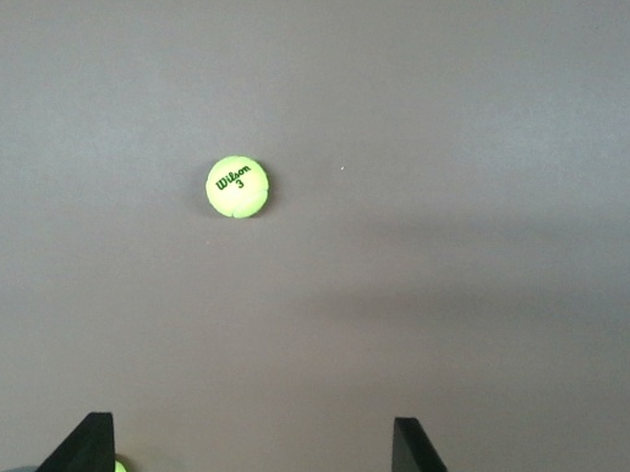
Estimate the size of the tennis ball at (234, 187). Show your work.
Physical size ≈ 6.7 cm
Edges: (206, 187), (268, 187)
Size in the image = 268 - 206 = 62 px
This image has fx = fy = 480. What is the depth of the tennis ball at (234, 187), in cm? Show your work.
Distance from the camera = focal length × physical size / size in the image = 480 × 6.7 / 62 = 51.9 cm
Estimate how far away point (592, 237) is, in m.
0.56
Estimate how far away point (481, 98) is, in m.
0.54
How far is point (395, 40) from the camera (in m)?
0.53
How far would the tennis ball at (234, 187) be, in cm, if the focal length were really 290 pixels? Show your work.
Distance from the camera = focal length × physical size / size in the image = 290 × 6.7 / 62 = 31.3 cm
